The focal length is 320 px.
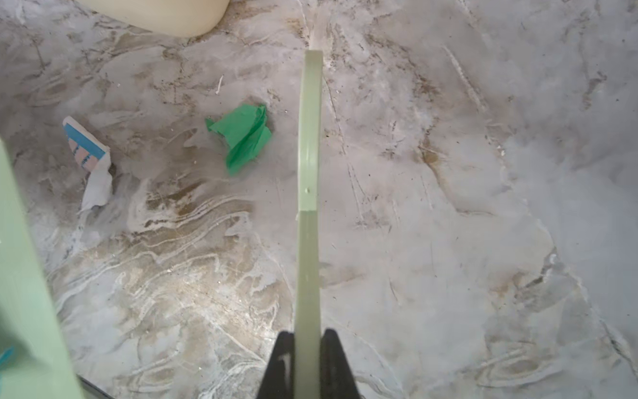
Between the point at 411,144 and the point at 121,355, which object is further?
the point at 121,355

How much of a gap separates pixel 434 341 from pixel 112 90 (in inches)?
15.43

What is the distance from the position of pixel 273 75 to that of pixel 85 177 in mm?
221

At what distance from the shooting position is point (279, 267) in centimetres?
31.7

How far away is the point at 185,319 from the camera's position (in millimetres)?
326

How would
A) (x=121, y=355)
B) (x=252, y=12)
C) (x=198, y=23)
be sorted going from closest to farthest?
(x=198, y=23)
(x=252, y=12)
(x=121, y=355)

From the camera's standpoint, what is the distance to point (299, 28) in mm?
309

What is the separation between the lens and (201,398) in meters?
0.326

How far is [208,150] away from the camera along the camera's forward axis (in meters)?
0.319

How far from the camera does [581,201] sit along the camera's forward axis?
293 mm

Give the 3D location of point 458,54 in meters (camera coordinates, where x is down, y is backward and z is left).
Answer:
(-0.128, -0.297, -0.130)

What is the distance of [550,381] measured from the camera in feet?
0.984

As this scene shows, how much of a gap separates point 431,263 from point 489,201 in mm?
74

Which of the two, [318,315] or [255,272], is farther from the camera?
[255,272]

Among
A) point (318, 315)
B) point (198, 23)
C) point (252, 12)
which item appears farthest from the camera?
point (252, 12)

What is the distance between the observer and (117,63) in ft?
1.066

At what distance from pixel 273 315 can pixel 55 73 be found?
1.101 feet

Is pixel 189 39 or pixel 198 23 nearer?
pixel 198 23

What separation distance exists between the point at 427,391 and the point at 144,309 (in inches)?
10.80

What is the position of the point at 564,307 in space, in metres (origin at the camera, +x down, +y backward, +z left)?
(0.084, -0.297, -0.210)

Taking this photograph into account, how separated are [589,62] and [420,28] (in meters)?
0.150

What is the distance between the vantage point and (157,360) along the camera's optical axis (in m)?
0.329

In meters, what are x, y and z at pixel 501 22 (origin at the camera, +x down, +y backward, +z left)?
(-0.155, -0.294, -0.170)
